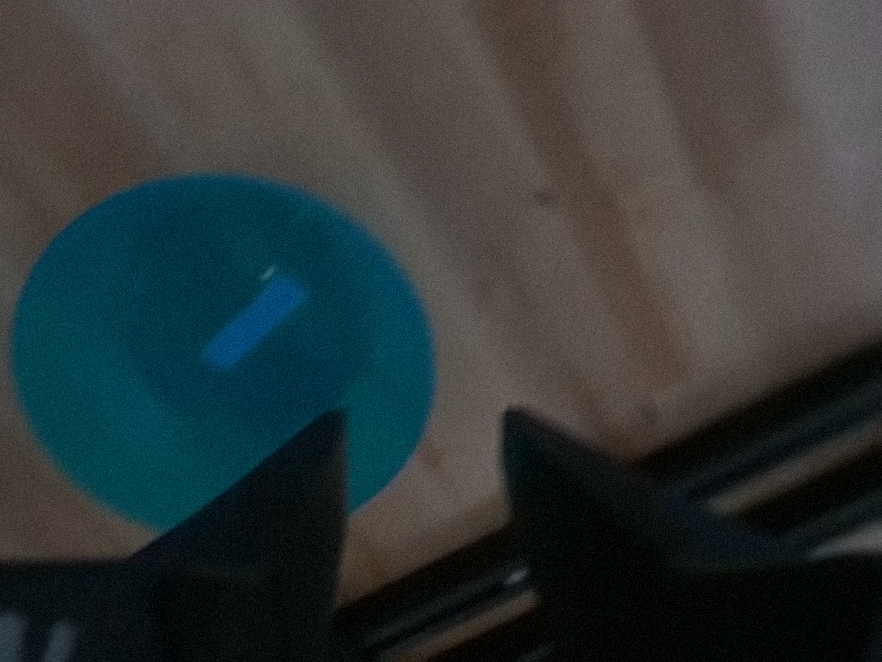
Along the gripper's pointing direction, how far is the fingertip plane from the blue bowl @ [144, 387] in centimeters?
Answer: 10.0
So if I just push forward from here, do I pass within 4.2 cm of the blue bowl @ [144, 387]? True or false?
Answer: false
